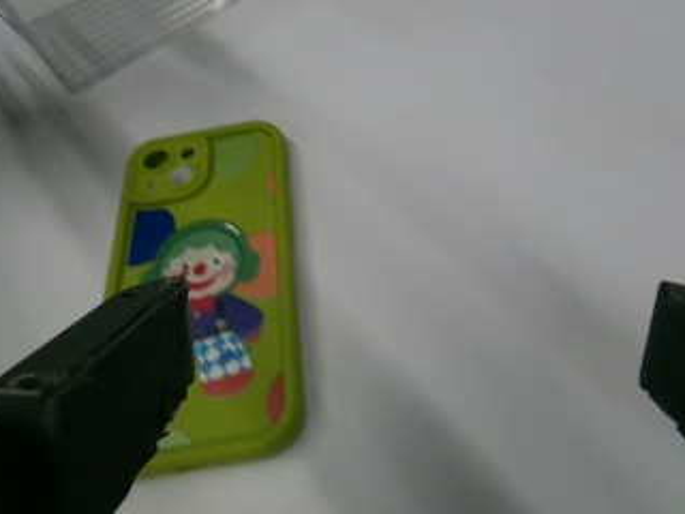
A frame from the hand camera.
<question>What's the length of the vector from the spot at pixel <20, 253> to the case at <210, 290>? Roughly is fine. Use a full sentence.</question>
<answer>The spot at pixel <20, 253> and the case at <210, 290> sit about 107mm from each other.</answer>
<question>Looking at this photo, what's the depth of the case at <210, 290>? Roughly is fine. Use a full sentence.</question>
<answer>The distance between the lens and the case at <210, 290> is 184mm.</answer>
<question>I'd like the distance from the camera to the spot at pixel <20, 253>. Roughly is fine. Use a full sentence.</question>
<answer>The camera sees the spot at pixel <20, 253> at a depth of 224mm.</answer>
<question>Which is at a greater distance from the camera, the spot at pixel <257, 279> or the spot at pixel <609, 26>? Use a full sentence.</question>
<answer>Comparing the spot at pixel <257, 279> with the spot at pixel <609, 26>, the object at greater depth is the spot at pixel <609, 26>.</answer>
